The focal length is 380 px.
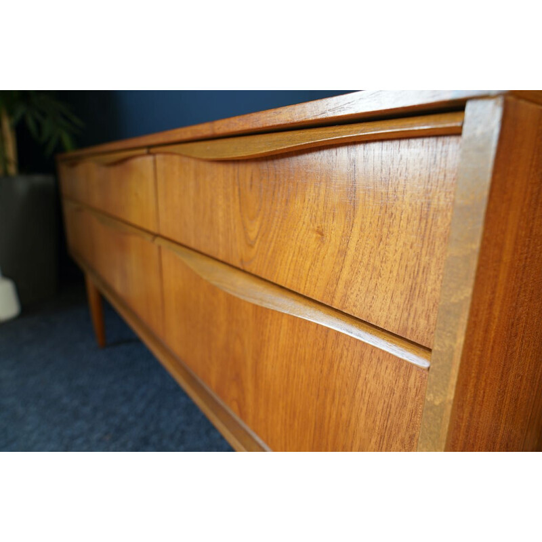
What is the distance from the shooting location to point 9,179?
133 cm

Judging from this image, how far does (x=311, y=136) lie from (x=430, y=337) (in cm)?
15

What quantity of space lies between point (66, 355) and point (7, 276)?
20.7 inches

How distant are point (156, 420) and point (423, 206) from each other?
73cm

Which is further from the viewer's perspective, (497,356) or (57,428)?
(57,428)

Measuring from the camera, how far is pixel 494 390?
247 millimetres

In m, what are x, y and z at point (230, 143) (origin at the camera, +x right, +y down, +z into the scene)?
(-0.04, -0.12, 0.35)

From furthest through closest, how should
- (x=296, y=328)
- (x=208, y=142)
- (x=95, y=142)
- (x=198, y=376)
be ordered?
1. (x=95, y=142)
2. (x=198, y=376)
3. (x=208, y=142)
4. (x=296, y=328)

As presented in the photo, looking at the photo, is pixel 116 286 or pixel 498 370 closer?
pixel 498 370

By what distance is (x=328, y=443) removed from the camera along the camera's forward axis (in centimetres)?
31

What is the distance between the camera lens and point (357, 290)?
26 centimetres

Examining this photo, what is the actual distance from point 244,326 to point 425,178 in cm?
23

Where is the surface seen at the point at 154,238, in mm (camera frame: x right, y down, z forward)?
(-168, -48, 556)

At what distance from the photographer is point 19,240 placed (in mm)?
1375

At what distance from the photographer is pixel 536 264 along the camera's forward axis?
23 centimetres

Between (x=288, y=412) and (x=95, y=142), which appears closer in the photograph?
(x=288, y=412)

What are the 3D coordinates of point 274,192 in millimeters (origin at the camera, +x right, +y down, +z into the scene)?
(3, -65, 316)

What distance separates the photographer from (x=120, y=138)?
4.88 feet

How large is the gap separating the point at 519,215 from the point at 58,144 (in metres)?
2.13

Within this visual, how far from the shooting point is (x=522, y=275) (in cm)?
22

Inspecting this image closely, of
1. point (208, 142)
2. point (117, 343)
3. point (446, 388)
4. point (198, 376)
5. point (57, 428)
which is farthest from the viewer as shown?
point (117, 343)

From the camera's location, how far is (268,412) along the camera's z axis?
382mm

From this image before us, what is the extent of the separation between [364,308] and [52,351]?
1.08 m
